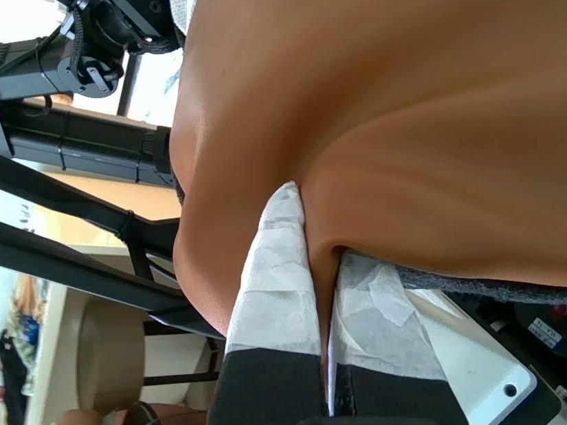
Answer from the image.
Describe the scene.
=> A gripper with two fingers wrapped in whitish tape is pressed against a large piece of smooth brown material. Black robotic equipment and dark bars are on the left, with a cluttered room behind them. A white device with a rounded corner sits at the lower right.
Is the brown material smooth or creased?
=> It is mostly smooth, with a soft fold where the gripper pinches it.
For the point at pixel <110, 349> and the spot at pixel <487, 352>, which is farther from the camera?
=> the point at pixel <110, 349>
Camera-to-spot at pixel <164, 341> range?
=> 187cm
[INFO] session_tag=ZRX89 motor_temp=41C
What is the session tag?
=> ZRX89
I need the actual distance from the point at pixel <110, 349> to the spot at pixel <112, 323>, not the on-screen one.
=> 9cm
Can you tell me whether the spot at pixel <112, 323> or the spot at pixel <445, 324> is closer to the camera?
=> the spot at pixel <445, 324>
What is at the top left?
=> It is black robotic equipment with cables.
